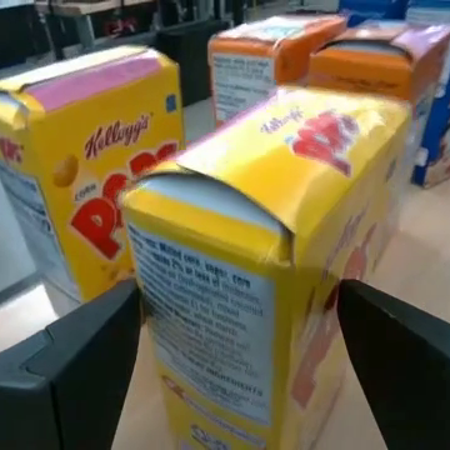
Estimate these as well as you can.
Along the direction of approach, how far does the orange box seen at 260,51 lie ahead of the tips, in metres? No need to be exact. around 0.10 metres
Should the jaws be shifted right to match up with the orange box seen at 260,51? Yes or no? yes
